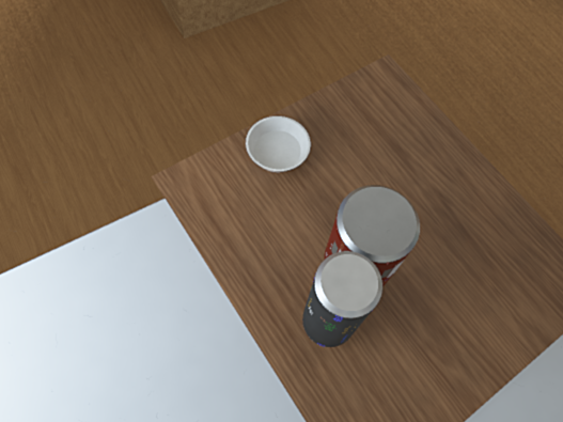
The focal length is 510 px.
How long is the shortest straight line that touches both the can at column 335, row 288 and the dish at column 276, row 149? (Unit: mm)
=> about 139 mm
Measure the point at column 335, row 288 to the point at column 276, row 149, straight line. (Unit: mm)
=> about 243 mm
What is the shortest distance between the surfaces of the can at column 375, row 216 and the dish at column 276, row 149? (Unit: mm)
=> about 85 mm
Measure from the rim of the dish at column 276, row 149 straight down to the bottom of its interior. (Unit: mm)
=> about 16 mm
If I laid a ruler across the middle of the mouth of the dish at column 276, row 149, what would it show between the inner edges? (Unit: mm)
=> about 68 mm
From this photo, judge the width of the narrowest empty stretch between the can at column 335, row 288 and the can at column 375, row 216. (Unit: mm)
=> about 8 mm
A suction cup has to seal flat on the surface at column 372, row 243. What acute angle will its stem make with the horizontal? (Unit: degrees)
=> about 90°
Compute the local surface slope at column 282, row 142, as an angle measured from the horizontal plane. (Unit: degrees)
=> about 0°
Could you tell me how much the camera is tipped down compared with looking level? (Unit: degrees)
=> about 66°
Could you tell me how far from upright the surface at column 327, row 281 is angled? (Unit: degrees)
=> about 90°
